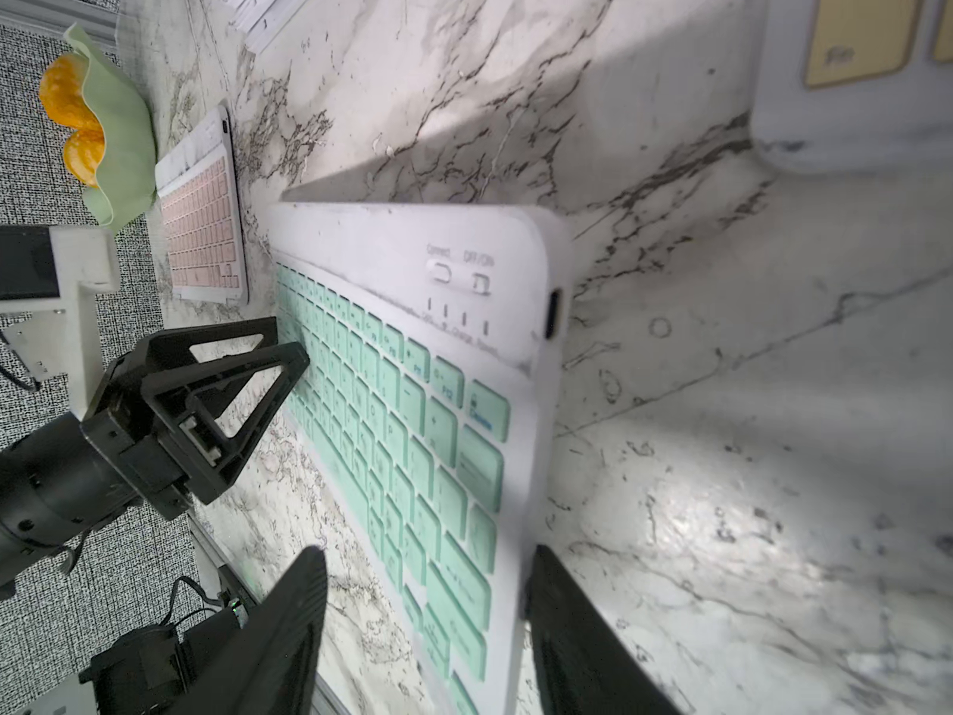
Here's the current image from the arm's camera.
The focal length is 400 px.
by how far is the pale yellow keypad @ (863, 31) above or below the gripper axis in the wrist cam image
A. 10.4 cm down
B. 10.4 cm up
B.
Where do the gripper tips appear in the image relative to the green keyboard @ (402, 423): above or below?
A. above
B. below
B.
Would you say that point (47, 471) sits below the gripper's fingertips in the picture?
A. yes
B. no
B.
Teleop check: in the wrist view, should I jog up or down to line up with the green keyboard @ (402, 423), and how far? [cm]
0.9 cm up
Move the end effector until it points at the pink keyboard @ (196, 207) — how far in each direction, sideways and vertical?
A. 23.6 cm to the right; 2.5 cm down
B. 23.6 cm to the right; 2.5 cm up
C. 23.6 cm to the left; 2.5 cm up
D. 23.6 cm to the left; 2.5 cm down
C.
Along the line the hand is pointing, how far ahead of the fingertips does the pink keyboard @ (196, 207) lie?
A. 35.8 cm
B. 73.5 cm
A.
